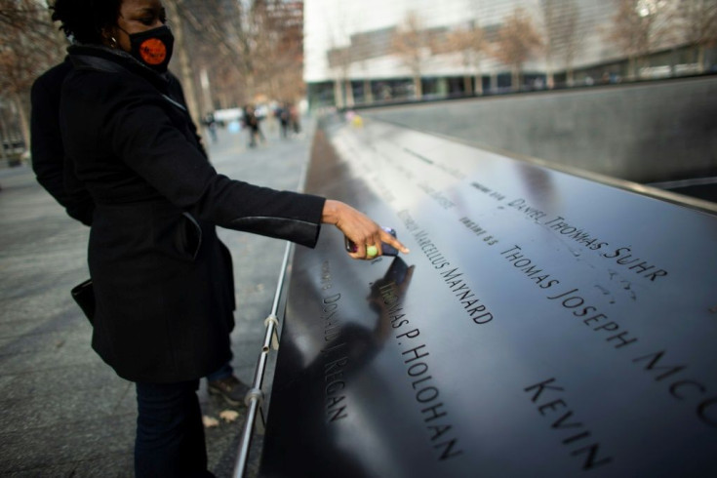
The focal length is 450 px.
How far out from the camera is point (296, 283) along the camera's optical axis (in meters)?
1.97

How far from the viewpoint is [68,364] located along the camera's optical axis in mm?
2976

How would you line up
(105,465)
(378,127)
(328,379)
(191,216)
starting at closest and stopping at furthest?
(328,379)
(191,216)
(105,465)
(378,127)

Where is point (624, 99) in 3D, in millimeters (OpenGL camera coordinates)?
(7843, 4124, -13345)

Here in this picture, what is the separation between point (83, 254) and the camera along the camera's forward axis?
4.27 m

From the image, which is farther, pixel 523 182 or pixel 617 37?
pixel 617 37

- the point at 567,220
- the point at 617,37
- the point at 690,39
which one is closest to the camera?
the point at 567,220

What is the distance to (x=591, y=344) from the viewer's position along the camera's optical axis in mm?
1059

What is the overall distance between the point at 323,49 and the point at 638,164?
162 feet

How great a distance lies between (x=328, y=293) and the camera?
5.78 feet

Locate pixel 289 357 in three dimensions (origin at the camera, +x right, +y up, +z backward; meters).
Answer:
(-0.21, -0.37, -1.40)

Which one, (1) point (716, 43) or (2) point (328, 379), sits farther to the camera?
(1) point (716, 43)

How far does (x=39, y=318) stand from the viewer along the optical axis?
3.25 m

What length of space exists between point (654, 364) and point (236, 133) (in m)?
34.7

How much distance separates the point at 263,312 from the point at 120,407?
1.47 m

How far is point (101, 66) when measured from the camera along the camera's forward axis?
4.36 ft

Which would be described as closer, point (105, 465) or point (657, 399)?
point (657, 399)

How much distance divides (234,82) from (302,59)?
41.1ft

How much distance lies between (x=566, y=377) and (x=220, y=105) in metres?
75.7

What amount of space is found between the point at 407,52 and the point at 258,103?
17637 mm

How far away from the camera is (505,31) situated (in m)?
46.0

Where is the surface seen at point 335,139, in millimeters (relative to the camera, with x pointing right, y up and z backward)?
(-417, 1756, -8039)

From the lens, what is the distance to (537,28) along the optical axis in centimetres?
4567
